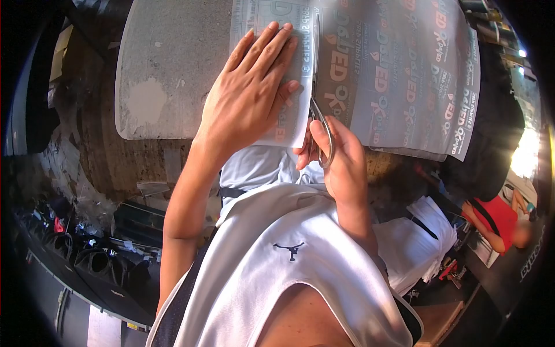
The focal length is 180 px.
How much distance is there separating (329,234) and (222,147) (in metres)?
0.245

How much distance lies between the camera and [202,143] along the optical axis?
212mm

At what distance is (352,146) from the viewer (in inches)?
8.64

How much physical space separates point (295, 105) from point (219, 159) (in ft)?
0.418

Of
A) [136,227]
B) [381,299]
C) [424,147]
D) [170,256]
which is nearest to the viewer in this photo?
[381,299]

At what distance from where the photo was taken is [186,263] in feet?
0.832

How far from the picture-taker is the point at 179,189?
254 millimetres

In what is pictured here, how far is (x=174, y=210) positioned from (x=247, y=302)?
0.197 meters

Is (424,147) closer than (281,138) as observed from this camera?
No

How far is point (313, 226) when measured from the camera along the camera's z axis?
34.5 cm

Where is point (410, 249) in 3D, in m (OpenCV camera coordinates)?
(0.649, 0.392, 0.637)

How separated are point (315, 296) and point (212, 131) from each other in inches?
9.80

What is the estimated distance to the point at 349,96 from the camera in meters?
0.263

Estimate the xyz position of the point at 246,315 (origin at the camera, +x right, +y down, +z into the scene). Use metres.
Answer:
(-0.038, 0.172, 0.157)

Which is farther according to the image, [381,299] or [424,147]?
[424,147]

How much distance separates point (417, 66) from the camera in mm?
257

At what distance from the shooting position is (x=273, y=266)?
22.5 centimetres

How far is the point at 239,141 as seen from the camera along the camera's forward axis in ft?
0.718

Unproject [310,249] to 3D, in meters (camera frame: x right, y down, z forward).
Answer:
(0.053, 0.132, 0.272)

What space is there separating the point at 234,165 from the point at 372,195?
1.376 meters

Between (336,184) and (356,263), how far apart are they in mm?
144

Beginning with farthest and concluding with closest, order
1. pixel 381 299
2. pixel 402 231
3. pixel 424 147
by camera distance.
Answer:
pixel 402 231 → pixel 424 147 → pixel 381 299

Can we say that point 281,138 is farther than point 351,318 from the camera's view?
Yes
